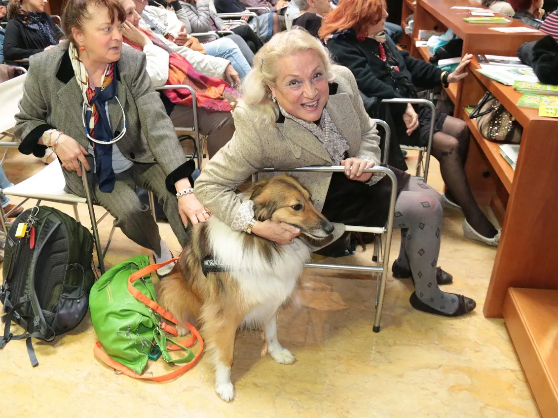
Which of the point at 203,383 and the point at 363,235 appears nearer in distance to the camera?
the point at 203,383

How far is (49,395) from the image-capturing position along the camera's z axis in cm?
183

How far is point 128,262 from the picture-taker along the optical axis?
7.05ft

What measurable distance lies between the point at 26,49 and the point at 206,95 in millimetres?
1936

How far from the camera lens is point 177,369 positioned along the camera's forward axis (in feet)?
6.32

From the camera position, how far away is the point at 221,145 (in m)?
3.14

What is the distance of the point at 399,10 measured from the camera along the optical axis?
6.72 meters

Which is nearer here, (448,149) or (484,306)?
(484,306)

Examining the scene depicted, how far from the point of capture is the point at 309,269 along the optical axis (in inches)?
98.7

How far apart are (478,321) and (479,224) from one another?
0.75 meters

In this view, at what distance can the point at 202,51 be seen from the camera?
345cm

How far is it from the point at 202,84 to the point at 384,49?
3.65ft

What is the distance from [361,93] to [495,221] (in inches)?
46.5

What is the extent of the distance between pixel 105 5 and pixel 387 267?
1.56m

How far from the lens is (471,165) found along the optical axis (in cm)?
307

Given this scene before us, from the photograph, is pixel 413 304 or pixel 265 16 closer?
pixel 413 304

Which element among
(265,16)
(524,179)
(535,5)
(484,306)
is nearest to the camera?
(524,179)

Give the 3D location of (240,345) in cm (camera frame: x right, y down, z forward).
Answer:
(-17, 59, 208)

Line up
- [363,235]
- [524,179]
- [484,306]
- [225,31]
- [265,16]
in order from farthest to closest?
[265,16], [225,31], [363,235], [484,306], [524,179]

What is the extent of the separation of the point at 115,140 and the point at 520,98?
5.63 ft

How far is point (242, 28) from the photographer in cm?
427

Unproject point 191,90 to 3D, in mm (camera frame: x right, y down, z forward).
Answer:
(-487, -656, 2659)

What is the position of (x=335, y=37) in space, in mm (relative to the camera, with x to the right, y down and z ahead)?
(313, -955, 2674)
